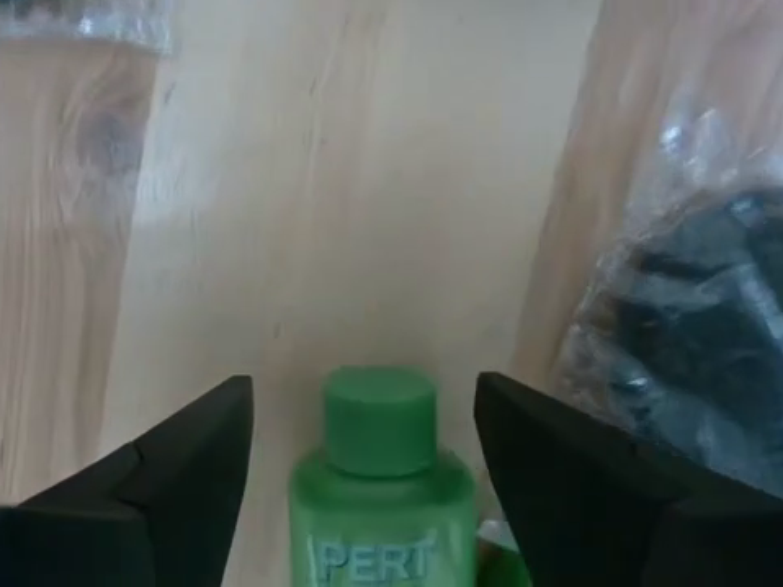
- Measure the width of the round cap from the image. Give it in mm.
- 21 mm
- Report the depth value at the green bottle at (x=381, y=491). Give it in mm.
- 96 mm
- Please report the distance between the lens and the round cap. Give it in mm.
- 100 mm
